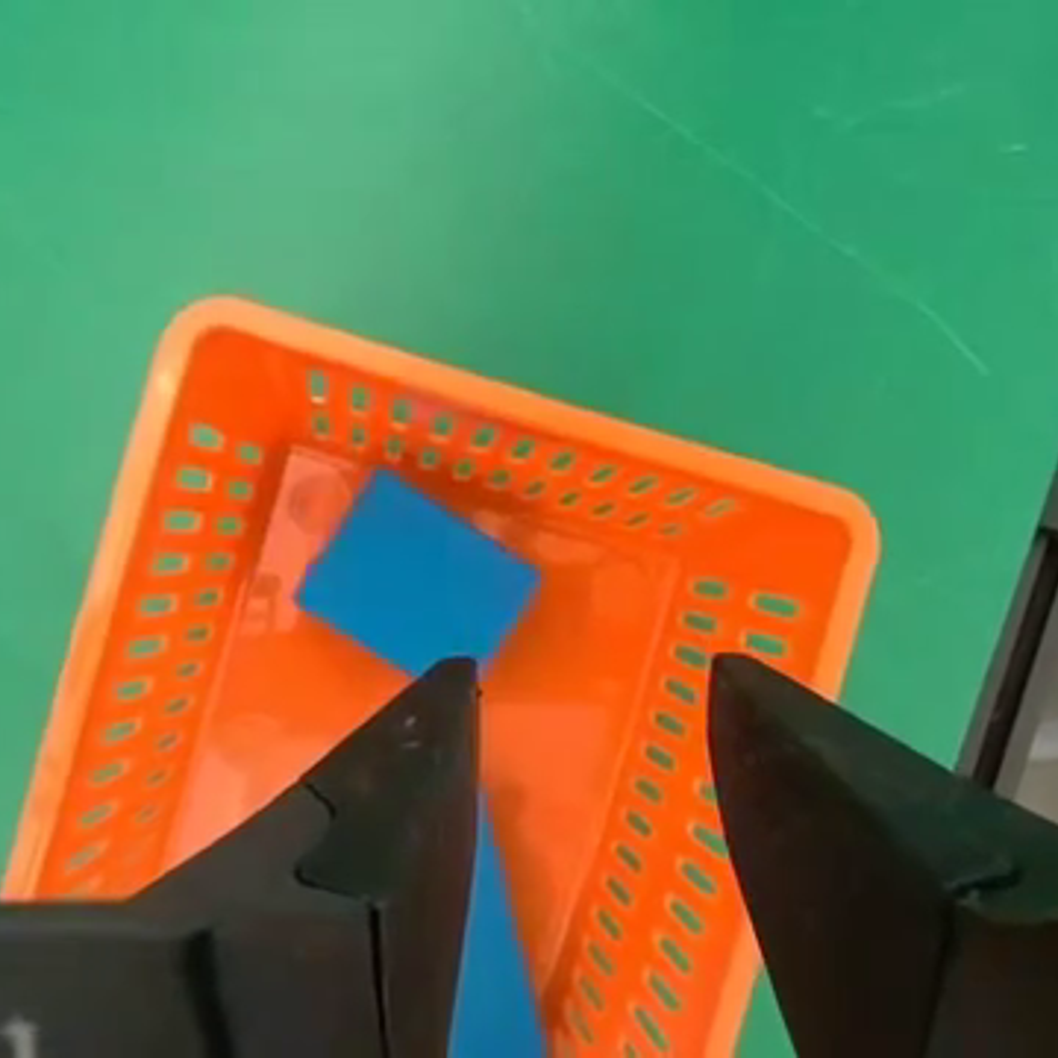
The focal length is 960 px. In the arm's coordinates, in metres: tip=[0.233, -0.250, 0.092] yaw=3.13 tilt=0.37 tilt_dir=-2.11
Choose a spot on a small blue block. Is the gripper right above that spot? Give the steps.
Small blue block: pixel (412, 586)
Where the gripper would land: (483, 626)
Error right in the picture ≈ -0.013 m
Error up in the picture ≈ 0.008 m
Picture right, in the arm's axes = (cos(yaw), sin(yaw)) = (cos(3.13), sin(3.13)) = (-1.000, 0.012)
Picture up, in the arm's axes = (-sin(yaw), cos(yaw)) = (-0.012, -1.000)
Move = error right · picture right + error up · picture up = -0.013 · (-1.000, 0.012) + 0.008 · (-0.012, -1.000) = (0.013, -0.008) m
New position = tip + move = (0.233, -0.250) + (0.013, -0.008) = (0.246, -0.258) m
Distance to move = √(0.013² + (-0.008)²) = 0.015 m
Lined up (within 0.02 m)? 0.015 < 0.02, so yes
